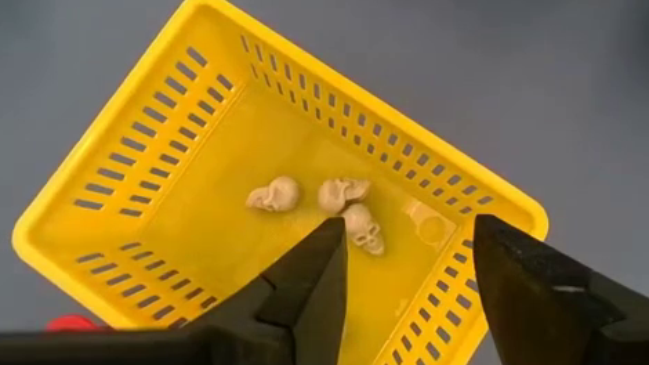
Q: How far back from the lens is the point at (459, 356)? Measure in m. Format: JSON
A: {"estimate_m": 0.146}
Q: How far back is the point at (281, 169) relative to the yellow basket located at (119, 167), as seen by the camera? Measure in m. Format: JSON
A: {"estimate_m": 0.033}
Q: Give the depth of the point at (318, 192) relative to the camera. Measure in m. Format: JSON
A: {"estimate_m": 0.205}
